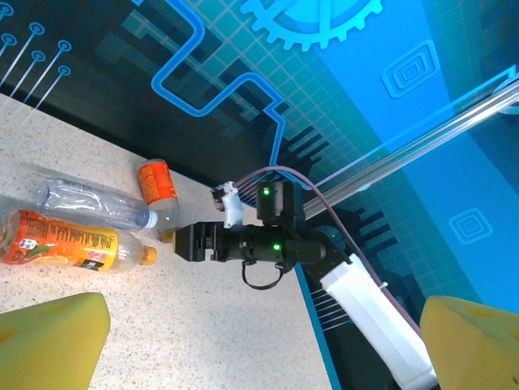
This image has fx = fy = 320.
If the gripper were to line up with the bottle located at (36, 239), would it shift left or right? Format: JSON -> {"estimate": "left"}
would 40 centimetres of forward travel leave the gripper short of the bottle located at (36, 239)
Format: JSON -> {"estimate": false}
